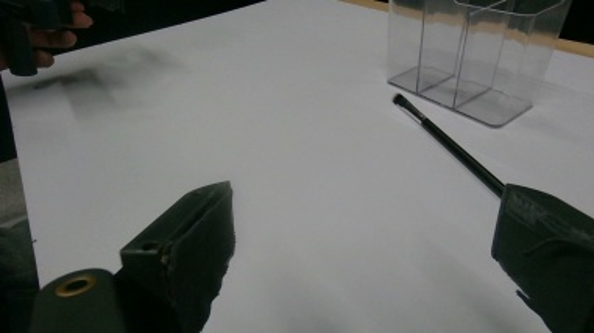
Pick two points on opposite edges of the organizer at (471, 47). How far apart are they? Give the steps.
Actual size: about 13.3 cm
Opposite edges: (388, 63), (548, 63)
Apparent size = 548 - 388 = 160 px
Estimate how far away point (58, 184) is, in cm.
26.1
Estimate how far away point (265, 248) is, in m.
0.200
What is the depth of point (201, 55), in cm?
44.8
